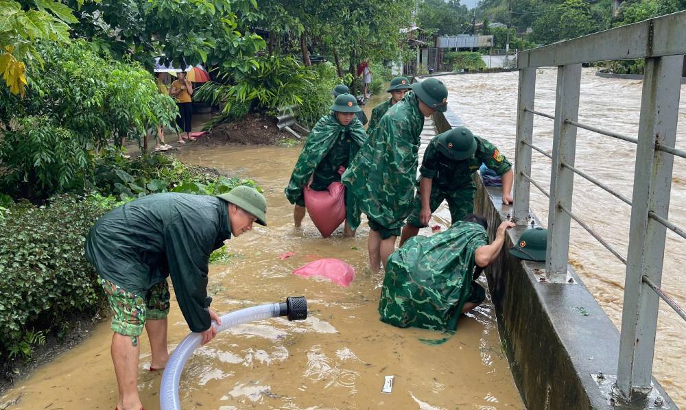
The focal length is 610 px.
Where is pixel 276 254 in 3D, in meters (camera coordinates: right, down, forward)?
(-0.62, 0.46, 5.69)

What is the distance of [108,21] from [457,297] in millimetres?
5401

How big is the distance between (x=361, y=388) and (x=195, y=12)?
5385 millimetres

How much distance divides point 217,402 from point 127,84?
3668mm

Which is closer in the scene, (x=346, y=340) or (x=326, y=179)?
(x=346, y=340)

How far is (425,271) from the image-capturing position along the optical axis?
3.90m

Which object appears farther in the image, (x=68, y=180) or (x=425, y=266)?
(x=68, y=180)

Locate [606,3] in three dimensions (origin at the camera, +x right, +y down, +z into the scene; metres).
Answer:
(23.68, -18.07, 54.94)

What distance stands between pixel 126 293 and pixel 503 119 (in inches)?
567

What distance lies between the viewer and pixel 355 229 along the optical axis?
6020 millimetres

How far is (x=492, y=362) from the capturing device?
366 cm

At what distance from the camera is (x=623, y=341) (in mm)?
2203

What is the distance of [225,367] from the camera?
3557 millimetres

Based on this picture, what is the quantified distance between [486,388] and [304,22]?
10847 mm

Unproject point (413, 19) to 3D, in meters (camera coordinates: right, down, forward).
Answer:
(2.24, -5.92, 19.52)

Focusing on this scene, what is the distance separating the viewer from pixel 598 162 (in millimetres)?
9898

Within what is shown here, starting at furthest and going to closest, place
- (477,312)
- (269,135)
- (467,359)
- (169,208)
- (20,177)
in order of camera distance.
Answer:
(269,135) > (20,177) > (477,312) > (467,359) > (169,208)

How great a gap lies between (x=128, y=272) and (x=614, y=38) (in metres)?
2.37

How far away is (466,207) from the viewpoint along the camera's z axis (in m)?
5.20

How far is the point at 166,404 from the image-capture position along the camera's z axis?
114 inches

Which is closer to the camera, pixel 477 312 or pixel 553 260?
pixel 553 260

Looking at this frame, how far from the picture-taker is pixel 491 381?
342 cm

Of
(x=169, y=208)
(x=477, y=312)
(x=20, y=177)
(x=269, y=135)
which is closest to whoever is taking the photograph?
(x=169, y=208)
